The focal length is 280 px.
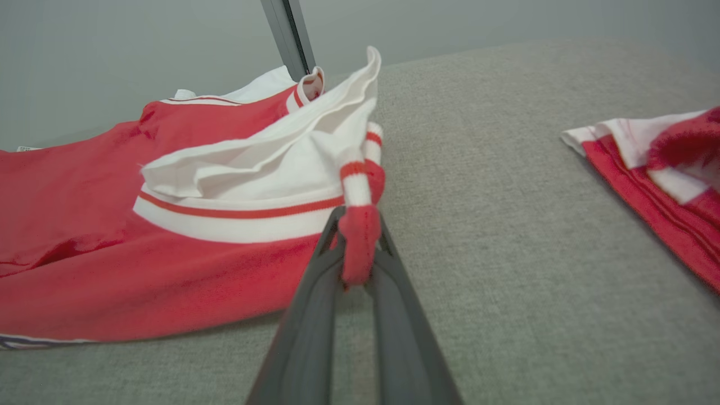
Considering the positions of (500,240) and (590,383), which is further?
(500,240)

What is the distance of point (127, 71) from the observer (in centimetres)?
55.3

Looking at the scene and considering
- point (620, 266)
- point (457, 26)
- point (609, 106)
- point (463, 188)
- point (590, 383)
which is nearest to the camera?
point (590, 383)

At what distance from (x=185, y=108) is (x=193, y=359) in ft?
0.728

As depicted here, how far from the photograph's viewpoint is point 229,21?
1.633 feet

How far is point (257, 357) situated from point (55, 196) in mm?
222

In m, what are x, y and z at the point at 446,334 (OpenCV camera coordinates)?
(0.033, 0.051, 0.103)

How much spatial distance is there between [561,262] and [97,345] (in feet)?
0.686

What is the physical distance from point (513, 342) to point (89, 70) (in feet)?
2.711

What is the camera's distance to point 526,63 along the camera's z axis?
0.243m

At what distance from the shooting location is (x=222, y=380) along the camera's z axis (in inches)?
4.10

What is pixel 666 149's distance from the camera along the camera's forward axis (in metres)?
0.121

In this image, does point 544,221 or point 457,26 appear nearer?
point 544,221

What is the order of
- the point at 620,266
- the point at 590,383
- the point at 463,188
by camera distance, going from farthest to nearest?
the point at 463,188, the point at 620,266, the point at 590,383

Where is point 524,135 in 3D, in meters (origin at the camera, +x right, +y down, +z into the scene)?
(0.102, -0.039, 0.170)

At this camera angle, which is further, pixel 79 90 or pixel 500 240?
pixel 79 90

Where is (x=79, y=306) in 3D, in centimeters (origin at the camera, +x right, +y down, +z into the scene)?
(-12.6, 4.9, 11.8)

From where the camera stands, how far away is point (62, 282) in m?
0.126

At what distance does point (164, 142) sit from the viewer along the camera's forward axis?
0.217m

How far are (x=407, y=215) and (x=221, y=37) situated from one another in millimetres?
566

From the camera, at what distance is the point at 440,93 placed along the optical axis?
22.5 centimetres

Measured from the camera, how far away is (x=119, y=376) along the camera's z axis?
0.110 meters

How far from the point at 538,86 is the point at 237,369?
261 mm
